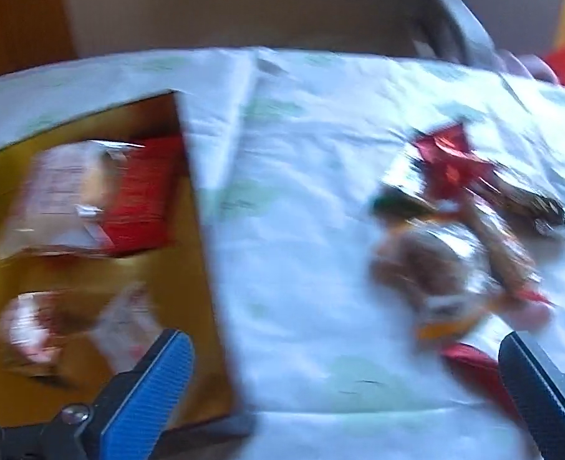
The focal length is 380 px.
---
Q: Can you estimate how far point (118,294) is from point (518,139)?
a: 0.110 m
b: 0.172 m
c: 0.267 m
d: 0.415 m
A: d: 0.415 m
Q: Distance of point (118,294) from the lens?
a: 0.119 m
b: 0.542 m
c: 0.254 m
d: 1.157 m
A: c: 0.254 m
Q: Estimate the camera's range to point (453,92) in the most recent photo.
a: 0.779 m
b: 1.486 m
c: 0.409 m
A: c: 0.409 m
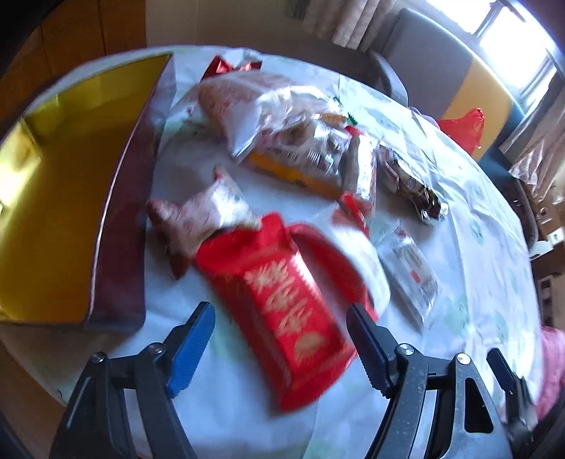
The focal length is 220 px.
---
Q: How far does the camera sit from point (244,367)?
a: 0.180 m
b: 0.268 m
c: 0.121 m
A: c: 0.121 m
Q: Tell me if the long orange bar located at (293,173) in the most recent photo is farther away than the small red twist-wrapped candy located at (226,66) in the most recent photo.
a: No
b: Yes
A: a: No
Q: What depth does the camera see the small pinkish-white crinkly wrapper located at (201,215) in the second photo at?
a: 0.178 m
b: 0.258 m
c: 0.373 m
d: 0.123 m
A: d: 0.123 m
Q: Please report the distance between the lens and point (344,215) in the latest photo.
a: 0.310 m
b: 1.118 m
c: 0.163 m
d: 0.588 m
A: c: 0.163 m
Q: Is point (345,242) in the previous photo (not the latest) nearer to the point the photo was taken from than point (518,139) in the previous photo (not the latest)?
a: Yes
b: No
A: a: Yes
